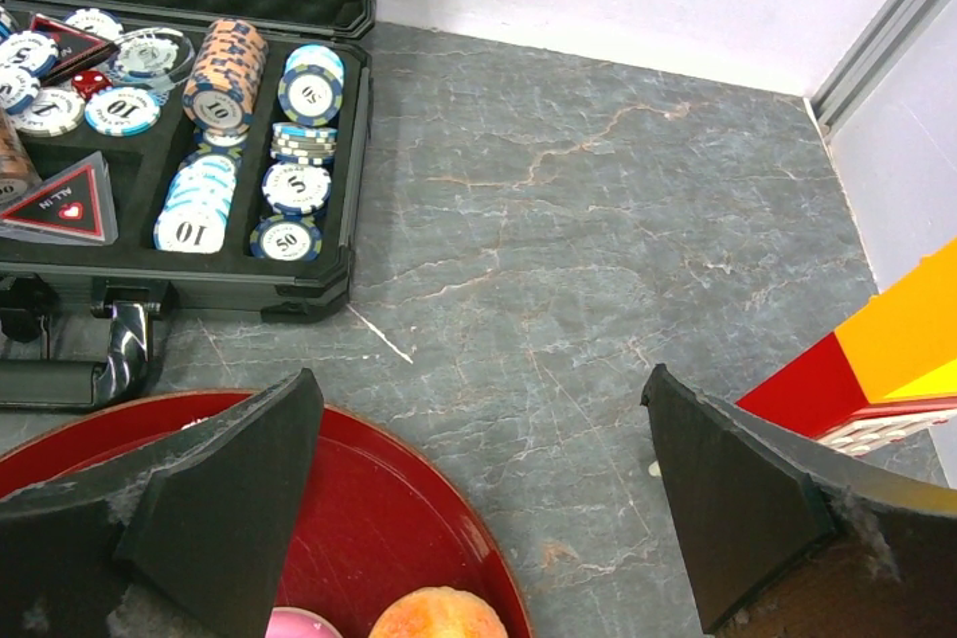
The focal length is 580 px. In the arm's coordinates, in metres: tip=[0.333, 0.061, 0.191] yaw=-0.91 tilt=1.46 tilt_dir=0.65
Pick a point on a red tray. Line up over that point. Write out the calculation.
Red tray: pixel (390, 533)
Spot straight below the gripper: (433, 533)
Error right in the image ≈ -0.021 m
Error up in the image ≈ -0.001 m
Image right, in the arm's axes = (cos(yaw), sin(yaw)) = (cos(-0.91), sin(-0.91)) = (0.614, -0.790)
Image up, in the arm's axes = (-sin(yaw), cos(yaw)) = (0.790, 0.614)
Move = error right × image right + error up × image up = -0.021 × (0.614, -0.790) + (-0.001) × (0.790, 0.614) = (-0.014, 0.016) m
Target = tip + move = (0.333, 0.061) + (-0.014, 0.016) = (0.319, 0.077) m
Distance to move = √((-0.014)² + 0.016²) = 0.021 m
Lined up to begin with (within 0.02 m)? 0.021 ≥ 0.02, so no
